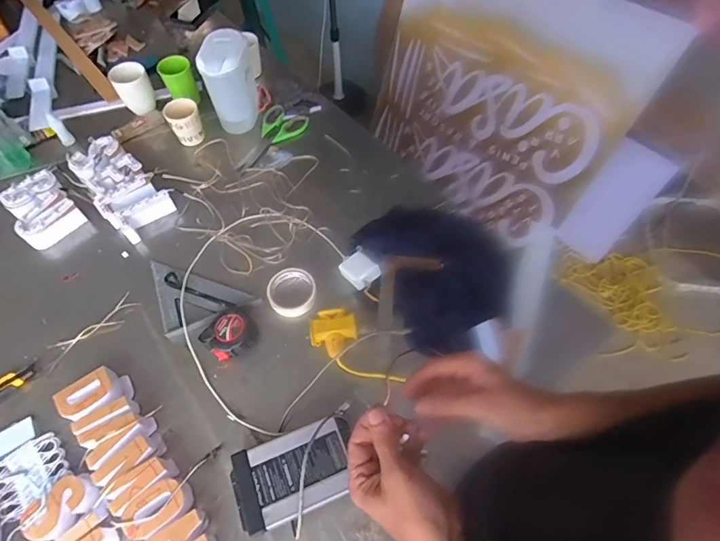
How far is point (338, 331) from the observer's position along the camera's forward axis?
2.472 ft

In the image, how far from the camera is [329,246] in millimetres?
875

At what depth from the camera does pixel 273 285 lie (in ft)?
2.69

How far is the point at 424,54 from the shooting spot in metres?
1.65

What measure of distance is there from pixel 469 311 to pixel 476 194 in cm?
103.7

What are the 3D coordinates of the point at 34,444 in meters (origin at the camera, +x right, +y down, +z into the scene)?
(-0.518, 0.277, 0.685)

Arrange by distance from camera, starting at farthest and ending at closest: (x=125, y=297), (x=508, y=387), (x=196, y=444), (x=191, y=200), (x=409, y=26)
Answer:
(x=409, y=26) → (x=191, y=200) → (x=125, y=297) → (x=196, y=444) → (x=508, y=387)

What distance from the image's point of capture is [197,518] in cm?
60.6

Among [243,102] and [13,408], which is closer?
[13,408]

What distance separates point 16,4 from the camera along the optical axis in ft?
4.91

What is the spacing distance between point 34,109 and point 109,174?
0.31 metres

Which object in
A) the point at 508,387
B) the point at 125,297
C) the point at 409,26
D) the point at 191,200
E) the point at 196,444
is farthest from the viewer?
the point at 409,26

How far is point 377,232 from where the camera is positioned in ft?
2.82

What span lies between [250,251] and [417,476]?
608 mm

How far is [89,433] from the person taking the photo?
2.189ft

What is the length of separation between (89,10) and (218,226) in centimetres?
102.3

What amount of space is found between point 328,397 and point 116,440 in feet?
1.13

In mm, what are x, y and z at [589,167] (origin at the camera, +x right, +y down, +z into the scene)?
(806, -361, 1513)

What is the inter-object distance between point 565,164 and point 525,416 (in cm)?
134.6

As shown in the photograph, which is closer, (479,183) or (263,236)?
(263,236)

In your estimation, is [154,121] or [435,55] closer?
[154,121]

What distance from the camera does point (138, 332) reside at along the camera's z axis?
0.78 m

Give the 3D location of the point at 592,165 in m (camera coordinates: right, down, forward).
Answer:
(0.825, -0.371, 1.525)
